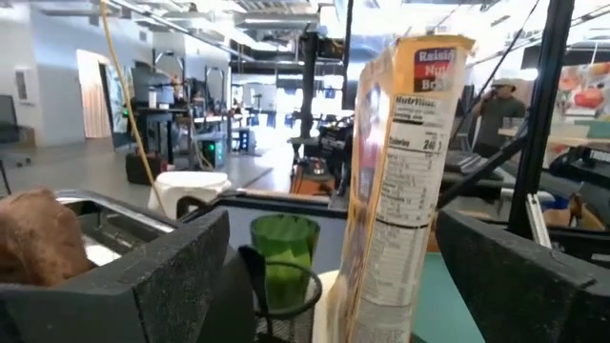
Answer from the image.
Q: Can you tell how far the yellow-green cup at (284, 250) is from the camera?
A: 0.359 m
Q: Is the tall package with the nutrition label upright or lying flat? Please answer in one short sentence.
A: The package is standing upright.
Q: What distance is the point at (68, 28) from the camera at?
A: 5.154 m
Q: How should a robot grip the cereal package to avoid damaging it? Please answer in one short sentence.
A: It should hold the package gently by its sides, using only light pressure.
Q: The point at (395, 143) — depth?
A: 0.202 m
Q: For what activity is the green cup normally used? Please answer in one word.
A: Drinking
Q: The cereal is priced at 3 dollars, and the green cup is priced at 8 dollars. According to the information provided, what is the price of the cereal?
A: 3 dollars
